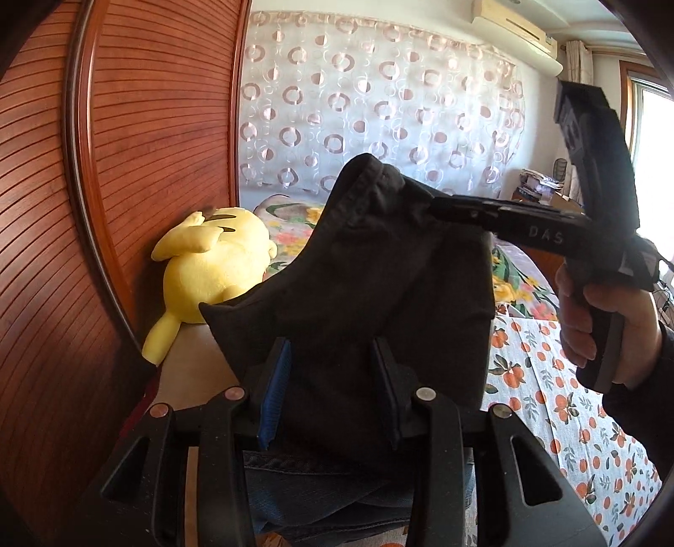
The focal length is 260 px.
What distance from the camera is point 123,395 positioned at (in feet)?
1.320

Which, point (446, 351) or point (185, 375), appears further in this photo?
point (185, 375)

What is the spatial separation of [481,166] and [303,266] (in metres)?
2.136

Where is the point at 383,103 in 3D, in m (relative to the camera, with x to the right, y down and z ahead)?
(0.365, -1.252, 1.487)

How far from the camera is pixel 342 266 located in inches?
6.19

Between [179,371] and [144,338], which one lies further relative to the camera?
[144,338]

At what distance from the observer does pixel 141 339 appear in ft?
1.564

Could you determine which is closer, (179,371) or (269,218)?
(179,371)

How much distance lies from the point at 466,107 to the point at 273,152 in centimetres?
150.4

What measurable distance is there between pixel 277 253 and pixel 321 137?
1.273 meters

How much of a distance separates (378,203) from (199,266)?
395 mm

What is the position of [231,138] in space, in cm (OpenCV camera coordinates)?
(-38.4, -55.2, 83.4)

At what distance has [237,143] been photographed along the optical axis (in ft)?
2.944

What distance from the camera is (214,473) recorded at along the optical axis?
45mm

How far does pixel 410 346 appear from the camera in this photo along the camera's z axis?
0.438 ft

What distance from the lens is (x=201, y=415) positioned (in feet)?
0.232

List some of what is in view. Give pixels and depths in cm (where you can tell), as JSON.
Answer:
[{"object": "yellow plush toy", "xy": [211, 273], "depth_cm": 45.4}, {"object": "black pants", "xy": [379, 273], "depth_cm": 15.4}, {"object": "orange-print sheet", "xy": [548, 400]}, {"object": "ribbed wooden panel", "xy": [160, 126], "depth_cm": 43.5}]

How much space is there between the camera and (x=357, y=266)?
6.19 inches
